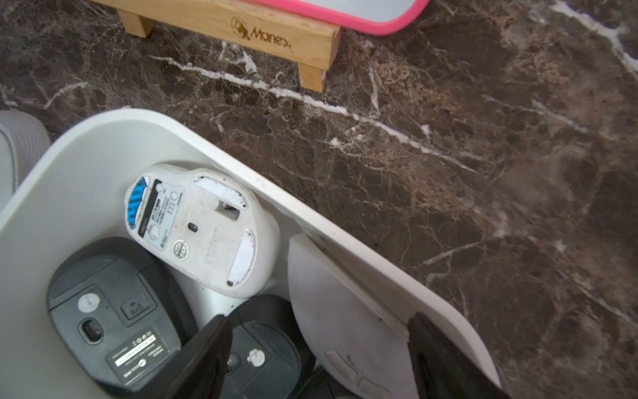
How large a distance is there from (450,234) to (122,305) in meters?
0.223

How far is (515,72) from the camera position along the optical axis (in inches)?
7.08

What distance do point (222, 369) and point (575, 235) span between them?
0.243 meters

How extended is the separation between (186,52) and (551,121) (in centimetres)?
30.1

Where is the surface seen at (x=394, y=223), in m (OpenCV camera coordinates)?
(0.059, 0.016, 0.168)

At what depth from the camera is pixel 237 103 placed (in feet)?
0.603

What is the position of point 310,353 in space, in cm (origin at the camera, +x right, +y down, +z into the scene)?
(-0.3, 8.4, 13.1)

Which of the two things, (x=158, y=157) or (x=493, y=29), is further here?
(x=493, y=29)

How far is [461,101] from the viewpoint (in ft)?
0.585

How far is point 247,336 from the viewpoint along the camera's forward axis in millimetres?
126

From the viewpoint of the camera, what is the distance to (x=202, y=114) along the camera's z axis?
7.26 inches

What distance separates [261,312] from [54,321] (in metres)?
0.118

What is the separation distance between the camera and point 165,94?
0.188 metres

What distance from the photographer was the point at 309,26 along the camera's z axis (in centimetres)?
12.3

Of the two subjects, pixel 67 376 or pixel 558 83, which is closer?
pixel 67 376

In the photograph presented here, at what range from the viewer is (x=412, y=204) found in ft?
0.556

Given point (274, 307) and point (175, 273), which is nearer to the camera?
point (274, 307)
